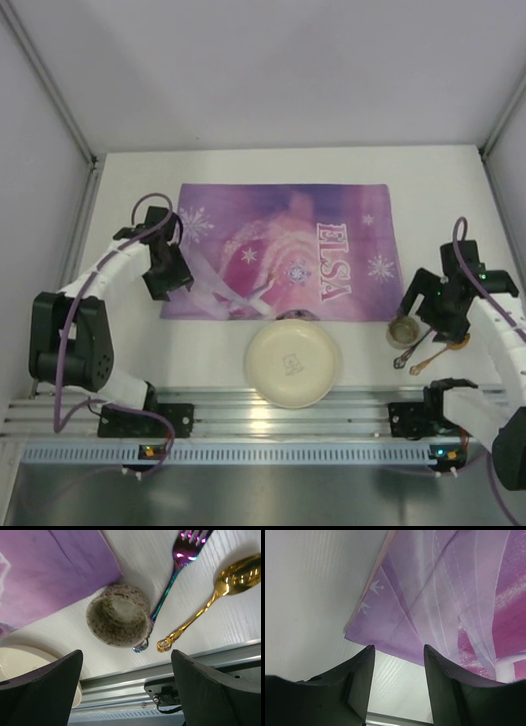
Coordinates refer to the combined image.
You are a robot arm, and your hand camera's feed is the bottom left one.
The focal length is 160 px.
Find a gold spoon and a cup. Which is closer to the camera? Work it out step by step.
Gold spoon: at (220, 591), depth ~ 16.7 cm
Cup: at (118, 616), depth ~ 21.1 cm
Comparison: 16.7 < 21.1
Answer: gold spoon
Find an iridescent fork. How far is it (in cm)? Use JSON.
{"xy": [179, 558], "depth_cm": 15.8}
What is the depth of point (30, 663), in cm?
32.8
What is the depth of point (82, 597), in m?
0.20
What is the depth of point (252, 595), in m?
0.17
